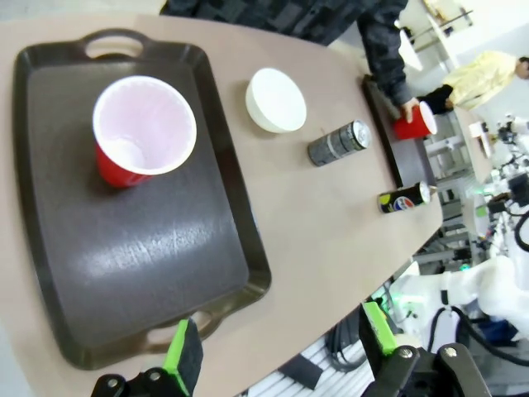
If the can at (351, 138) rested centered on top of the tray at (133, 260), would it hide the tray at (133, 260) from a camera looking straight down?
=> no
If a tool sweeps the can at (351, 138) rightward in the camera image, does the can at (351, 138) get closer to the red plastic cup at (144, 123)?
=> no
If the robot grabbed the can at (351, 138) when it meant to grab the red plastic cup at (144, 123), did it err to the right or left?
=> right
If the robot must push one through a tight opening, which is the safer choice, the tray at (133, 260) or the can at (351, 138)?
=> the can
To push the tray at (133, 260) off the nearer of the photo's left and right edges, which side of it do I poke, right or left?
=> right
